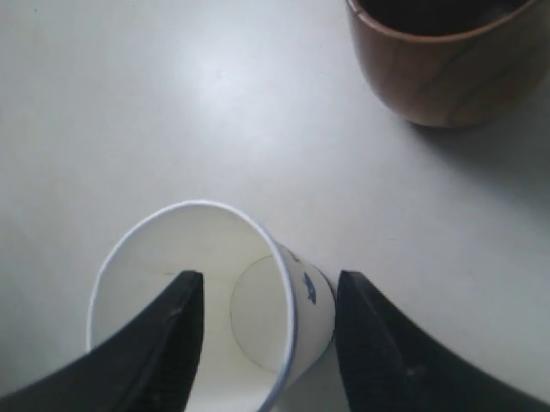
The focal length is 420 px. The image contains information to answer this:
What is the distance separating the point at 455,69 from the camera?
134 millimetres

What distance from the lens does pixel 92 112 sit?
296 mm

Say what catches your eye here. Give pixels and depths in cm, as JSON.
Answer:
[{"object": "white paper cup", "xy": [164, 258], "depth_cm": 16.4}, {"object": "brown wooden cup", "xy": [447, 72], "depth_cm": 13.6}]

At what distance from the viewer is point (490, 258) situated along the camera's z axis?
0.577 ft

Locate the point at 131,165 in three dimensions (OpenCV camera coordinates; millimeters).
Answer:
(-90, -15, 269)

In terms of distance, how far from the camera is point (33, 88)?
0.329 meters

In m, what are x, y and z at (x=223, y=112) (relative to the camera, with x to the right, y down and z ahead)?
(-0.029, -0.045, 0.250)

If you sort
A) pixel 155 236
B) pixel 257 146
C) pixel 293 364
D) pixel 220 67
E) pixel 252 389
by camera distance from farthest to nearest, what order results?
pixel 220 67
pixel 257 146
pixel 252 389
pixel 155 236
pixel 293 364

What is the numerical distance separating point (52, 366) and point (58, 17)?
0.850 ft

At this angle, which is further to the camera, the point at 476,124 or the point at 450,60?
the point at 476,124

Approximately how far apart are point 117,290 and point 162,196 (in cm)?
10.4

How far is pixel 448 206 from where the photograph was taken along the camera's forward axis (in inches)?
7.37

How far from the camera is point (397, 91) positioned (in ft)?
0.517

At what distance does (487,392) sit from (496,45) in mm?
101

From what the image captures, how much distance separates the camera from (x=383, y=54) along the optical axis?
143 mm

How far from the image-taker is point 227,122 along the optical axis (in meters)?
0.247

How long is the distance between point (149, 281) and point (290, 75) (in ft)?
0.448

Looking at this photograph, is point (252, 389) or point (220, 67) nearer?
point (252, 389)
